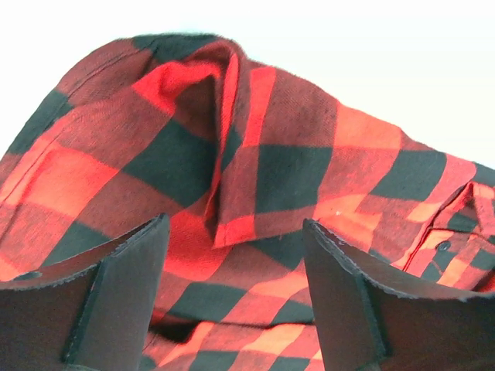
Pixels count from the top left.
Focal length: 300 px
Prompt: If the dark button at <444, 245> were knocked straight sideways toward the closer of the photo's left and right edges, which edge would it head for, left or right?
Response: Right

Prompt: If every pixel's x were replaced by width minus x, which side would the plaid shirt at <168, 124> land on, right or left?
Response: Right

Prompt: Suppose two grippers wait at opposite side edges of the image. Which one, left or right, has the shorter reach to the dark button at <444, 245>?
Response: Right

